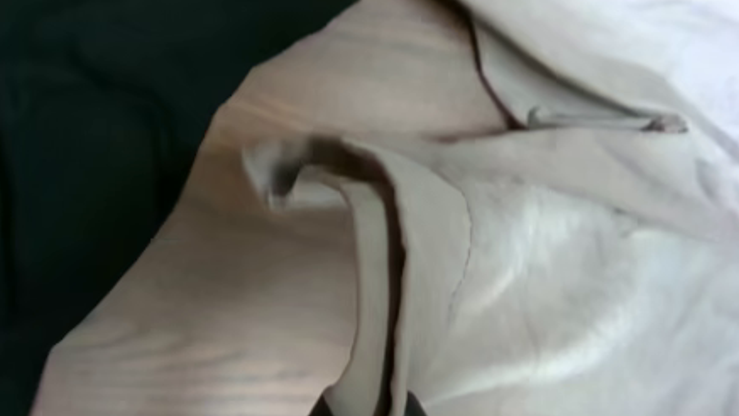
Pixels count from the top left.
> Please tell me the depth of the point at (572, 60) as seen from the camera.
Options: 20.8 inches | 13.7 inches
13.7 inches
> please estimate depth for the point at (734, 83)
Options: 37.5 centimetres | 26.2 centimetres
37.5 centimetres
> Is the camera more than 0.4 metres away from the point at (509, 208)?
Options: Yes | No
No
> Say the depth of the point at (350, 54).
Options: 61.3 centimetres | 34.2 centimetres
34.2 centimetres
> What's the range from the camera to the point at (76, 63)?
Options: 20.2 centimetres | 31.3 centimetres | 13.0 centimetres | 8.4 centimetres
31.3 centimetres
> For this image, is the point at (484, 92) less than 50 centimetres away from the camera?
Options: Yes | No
Yes
